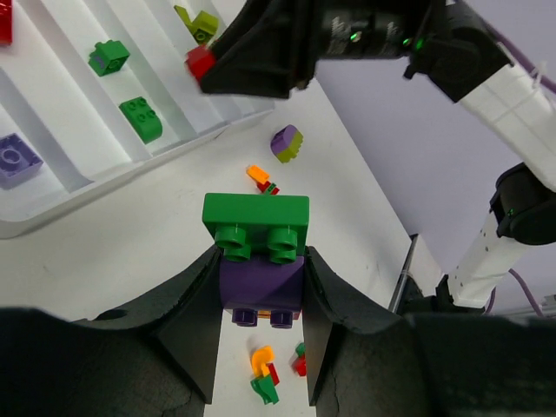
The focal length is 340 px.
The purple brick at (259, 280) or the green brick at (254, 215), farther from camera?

The purple brick

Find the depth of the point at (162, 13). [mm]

486 mm

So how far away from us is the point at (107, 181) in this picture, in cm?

30.7 cm

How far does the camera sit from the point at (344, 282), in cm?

10.0 cm

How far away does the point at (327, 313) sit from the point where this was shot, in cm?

7.7 cm

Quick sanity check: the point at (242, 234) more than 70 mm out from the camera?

Yes

